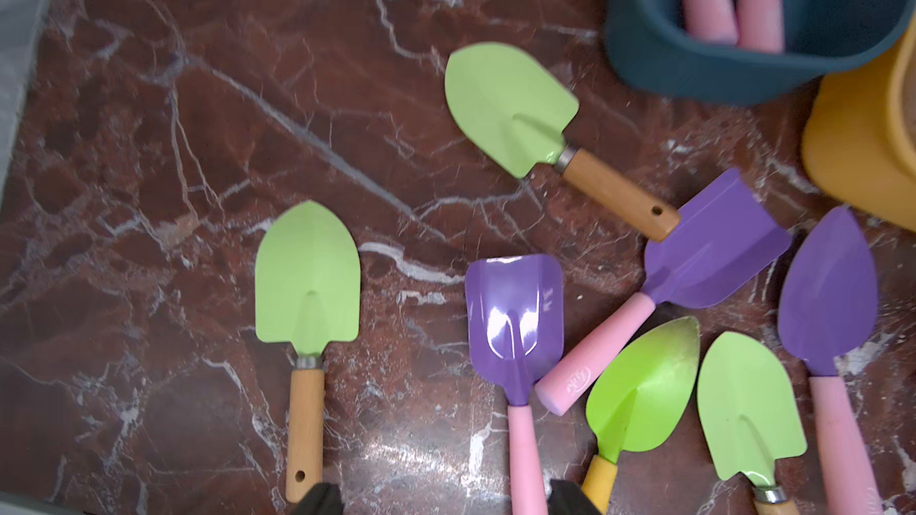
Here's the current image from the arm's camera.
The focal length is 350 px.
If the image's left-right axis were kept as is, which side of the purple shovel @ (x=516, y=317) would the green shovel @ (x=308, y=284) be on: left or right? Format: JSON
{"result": "left"}
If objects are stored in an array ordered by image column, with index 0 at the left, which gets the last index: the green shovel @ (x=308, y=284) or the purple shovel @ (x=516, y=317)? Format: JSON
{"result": "the purple shovel"}
